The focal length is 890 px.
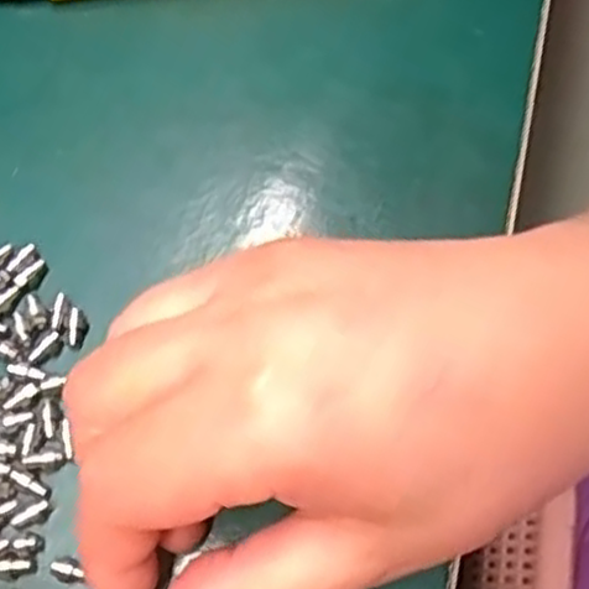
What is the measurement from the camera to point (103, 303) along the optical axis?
241 mm

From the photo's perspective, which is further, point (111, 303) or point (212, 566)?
point (111, 303)

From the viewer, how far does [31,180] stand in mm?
253

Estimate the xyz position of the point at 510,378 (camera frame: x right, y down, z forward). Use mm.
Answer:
(42, 16, 175)

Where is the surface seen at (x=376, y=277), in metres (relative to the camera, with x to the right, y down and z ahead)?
(0.017, -0.004, 0.188)

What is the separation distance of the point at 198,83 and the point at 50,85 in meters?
0.045

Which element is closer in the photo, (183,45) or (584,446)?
(584,446)

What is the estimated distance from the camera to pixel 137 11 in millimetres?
268

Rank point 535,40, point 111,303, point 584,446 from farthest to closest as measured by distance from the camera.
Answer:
point 535,40
point 111,303
point 584,446

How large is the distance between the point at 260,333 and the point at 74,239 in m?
0.094

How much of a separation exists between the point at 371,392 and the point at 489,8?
0.509ft

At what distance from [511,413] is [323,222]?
0.092m

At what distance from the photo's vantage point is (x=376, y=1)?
0.272 metres

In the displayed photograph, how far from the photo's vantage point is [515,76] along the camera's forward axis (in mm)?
264

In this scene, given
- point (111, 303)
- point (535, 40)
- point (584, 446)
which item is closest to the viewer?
point (584, 446)

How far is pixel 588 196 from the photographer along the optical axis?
4.749ft

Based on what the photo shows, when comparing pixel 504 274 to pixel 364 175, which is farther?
pixel 364 175

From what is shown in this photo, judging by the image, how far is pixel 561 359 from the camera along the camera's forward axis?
17.8 cm

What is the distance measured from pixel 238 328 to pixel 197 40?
0.121 metres

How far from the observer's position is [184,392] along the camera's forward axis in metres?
0.174

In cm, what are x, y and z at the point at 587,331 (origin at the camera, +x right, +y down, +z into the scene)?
(5.9, 0.7, 18.4)

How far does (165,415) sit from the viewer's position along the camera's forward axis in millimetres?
175

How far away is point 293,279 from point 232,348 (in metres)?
0.021
